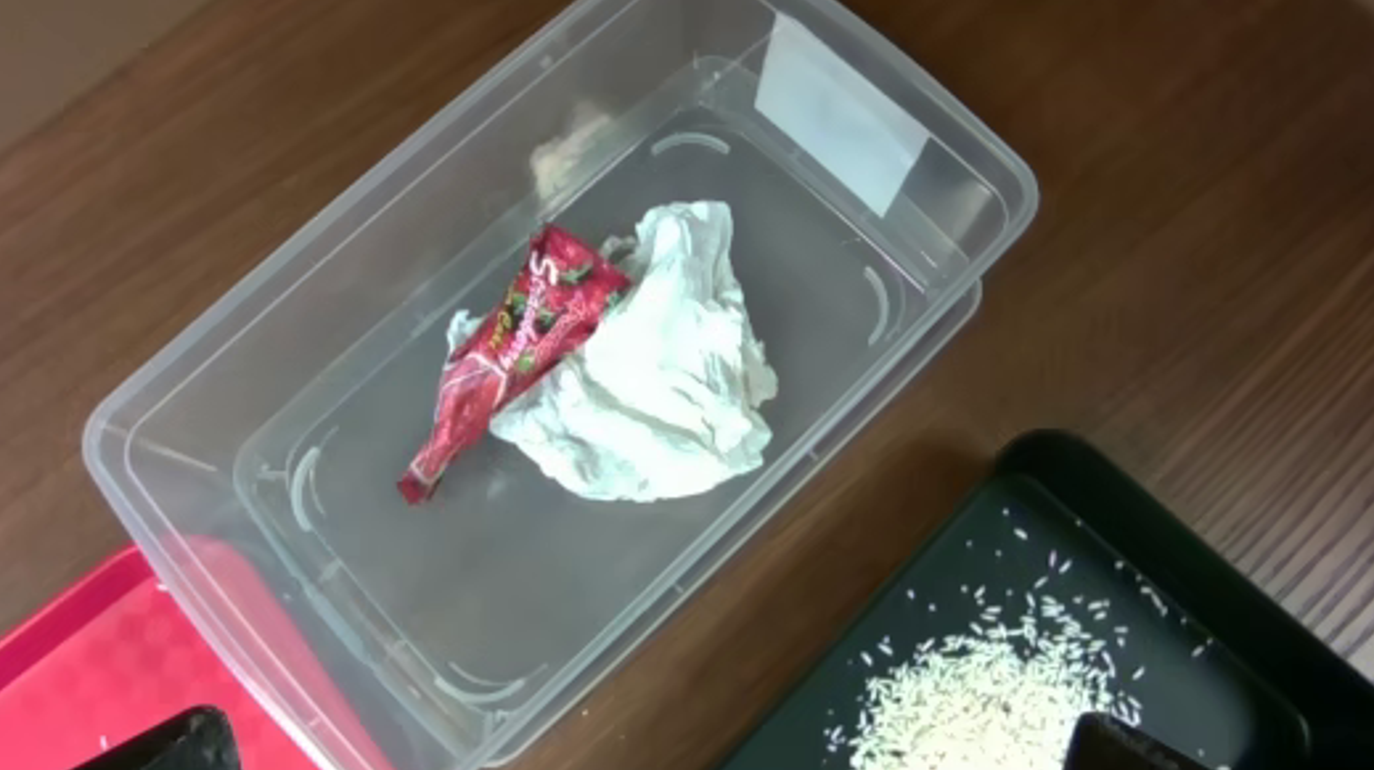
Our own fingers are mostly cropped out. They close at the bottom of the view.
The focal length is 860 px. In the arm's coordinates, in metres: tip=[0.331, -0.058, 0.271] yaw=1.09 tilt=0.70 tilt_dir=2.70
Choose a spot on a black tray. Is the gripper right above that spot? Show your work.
Black tray: at (1258, 702)
Spot straight below the gripper: (668, 694)
Gap right in the picture ~ 0.251 m
Gap up in the picture ~ -0.001 m
Picture right, in the arm's axes = (cos(yaw), sin(yaw)) = (cos(1.09), sin(1.09)) = (0.462, 0.887)
Picture up, in the arm's axes = (-sin(yaw), cos(yaw)) = (-0.887, 0.462)
Move = gap right * picture right + gap up * picture up = 0.251 * (0.462, 0.887) + (-0.001) * (-0.887, 0.462) = (0.117, 0.222) m
Goal = tip + move = (0.331, -0.058) + (0.117, 0.222) = (0.448, 0.164) m
Length of the move = sqrt(0.117**2 + 0.222**2) = 0.251 m
Lined up (within 0.02 m)? 0.251 >= 0.02, so no
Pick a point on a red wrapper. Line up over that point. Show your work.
Red wrapper: at (565, 289)
Spot straight below the gripper: (668, 694)
Gap right in the picture ~ -0.045 m
Gap up in the picture ~ 0.171 m
Picture right, in the arm's axes = (cos(yaw), sin(yaw)) = (cos(1.09), sin(1.09)) = (0.462, 0.887)
Picture up, in the arm's axes = (-sin(yaw), cos(yaw)) = (-0.887, 0.462)
Move = gap right * picture right + gap up * picture up = -0.045 * (0.462, 0.887) + 0.171 * (-0.887, 0.462) = (-0.172, 0.039) m
Goal = tip + move = (0.331, -0.058) + (-0.172, 0.039) = (0.159, -0.019) m
Length of the move = sqrt((-0.172)**2 + 0.039**2) = 0.176 m
Already lined up (within 0.02 m)? 0.176 >= 0.02, so no
